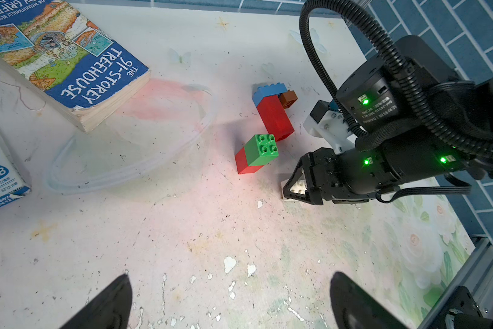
<question>How far laterally do the gripper fingers have to travel to be aligned with the green brick?</question>
<answer>1.6 inches to the right</answer>
<question>how far forward must the claw go to be level with the green brick</question>
<answer>7.8 inches</answer>
